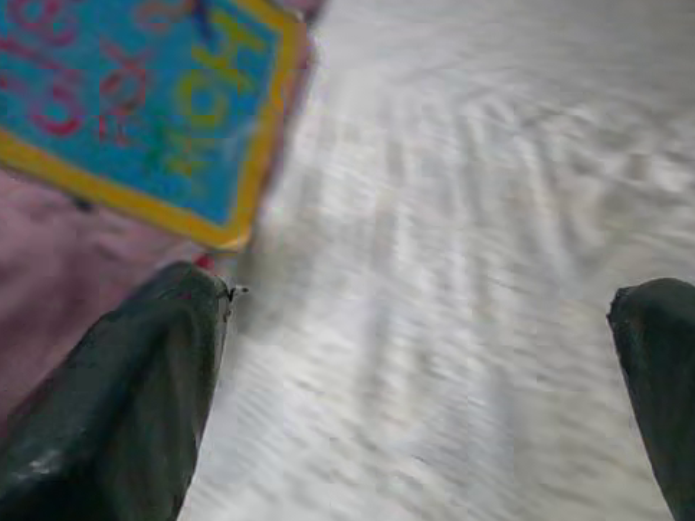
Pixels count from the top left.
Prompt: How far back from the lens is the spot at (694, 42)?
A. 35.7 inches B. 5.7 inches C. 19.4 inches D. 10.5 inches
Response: A.

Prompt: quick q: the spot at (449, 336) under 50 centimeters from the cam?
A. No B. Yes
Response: B.

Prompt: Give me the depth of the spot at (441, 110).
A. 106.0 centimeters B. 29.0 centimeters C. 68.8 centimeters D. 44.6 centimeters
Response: C.

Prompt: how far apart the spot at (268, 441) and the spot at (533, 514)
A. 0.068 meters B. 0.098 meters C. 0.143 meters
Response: C.

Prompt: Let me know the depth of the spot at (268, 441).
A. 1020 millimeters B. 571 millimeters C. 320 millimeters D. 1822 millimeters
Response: C.

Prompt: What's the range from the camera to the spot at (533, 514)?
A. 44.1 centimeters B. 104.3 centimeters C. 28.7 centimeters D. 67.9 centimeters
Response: C.

